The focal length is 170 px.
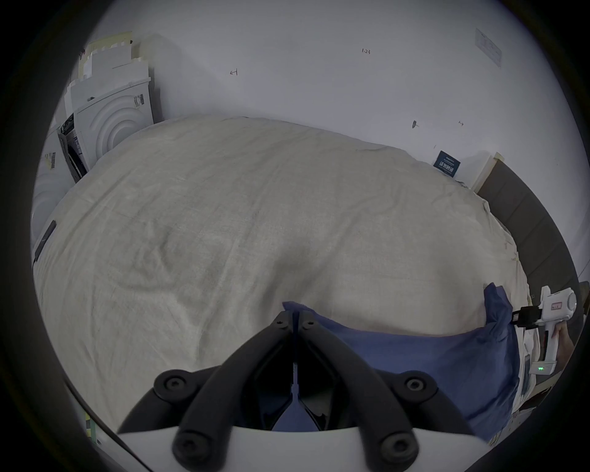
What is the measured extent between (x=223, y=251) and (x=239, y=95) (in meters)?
0.95

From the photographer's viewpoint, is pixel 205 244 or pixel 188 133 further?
pixel 188 133

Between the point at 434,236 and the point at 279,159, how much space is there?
431 mm

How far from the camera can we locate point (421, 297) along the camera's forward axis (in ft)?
0.74

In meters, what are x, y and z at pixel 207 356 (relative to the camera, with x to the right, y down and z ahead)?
(-0.098, 0.133, 0.148)

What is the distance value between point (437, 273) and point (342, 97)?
0.84m

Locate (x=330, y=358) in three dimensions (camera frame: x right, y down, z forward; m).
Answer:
(0.014, 0.051, 0.060)

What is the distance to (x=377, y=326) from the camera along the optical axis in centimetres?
19.6

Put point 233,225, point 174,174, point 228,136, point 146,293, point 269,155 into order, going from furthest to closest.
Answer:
1. point 228,136
2. point 269,155
3. point 174,174
4. point 233,225
5. point 146,293

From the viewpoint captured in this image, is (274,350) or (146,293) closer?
(274,350)

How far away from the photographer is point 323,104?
2.289ft

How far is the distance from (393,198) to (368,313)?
0.31 meters

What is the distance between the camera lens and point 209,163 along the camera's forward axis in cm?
38.0

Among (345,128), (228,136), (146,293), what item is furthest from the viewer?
(345,128)

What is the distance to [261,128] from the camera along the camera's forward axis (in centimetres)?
60.4

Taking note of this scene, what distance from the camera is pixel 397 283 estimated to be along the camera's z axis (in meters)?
0.24

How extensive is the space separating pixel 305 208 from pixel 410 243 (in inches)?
8.61

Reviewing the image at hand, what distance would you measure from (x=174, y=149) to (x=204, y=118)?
1.427ft

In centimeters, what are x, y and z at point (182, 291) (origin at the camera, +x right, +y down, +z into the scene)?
(-14.7, 7.1, 18.9)

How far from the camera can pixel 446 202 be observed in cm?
44.8

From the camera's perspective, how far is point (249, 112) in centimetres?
78.6

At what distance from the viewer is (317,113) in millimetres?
737

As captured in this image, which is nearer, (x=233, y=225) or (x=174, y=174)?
(x=233, y=225)
